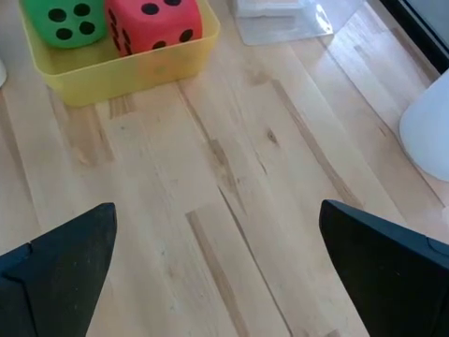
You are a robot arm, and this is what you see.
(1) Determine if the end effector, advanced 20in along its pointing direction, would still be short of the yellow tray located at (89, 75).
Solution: No.
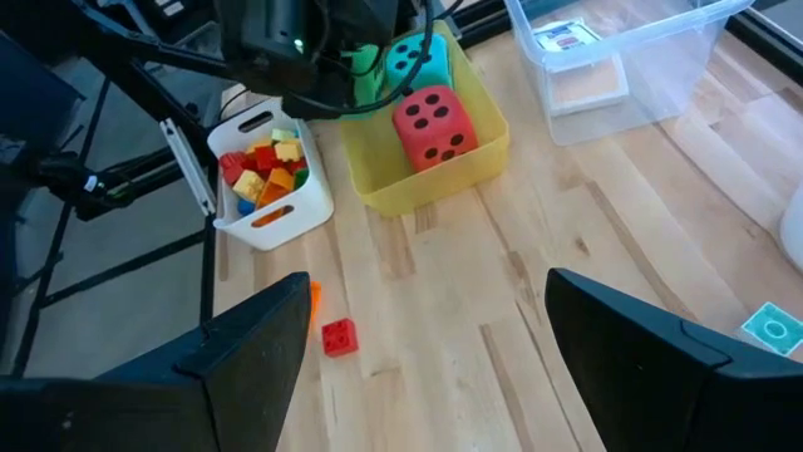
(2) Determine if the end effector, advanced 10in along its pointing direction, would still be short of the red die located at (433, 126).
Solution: Yes.
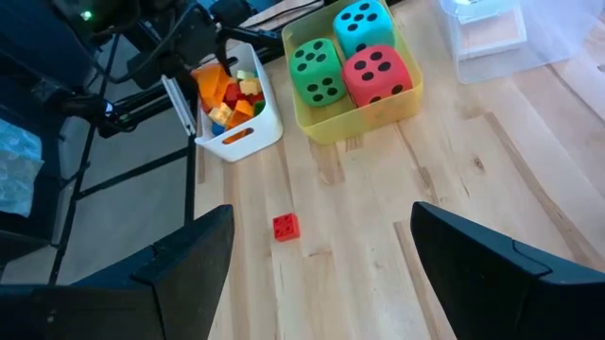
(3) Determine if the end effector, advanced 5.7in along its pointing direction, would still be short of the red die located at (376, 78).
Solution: Yes.
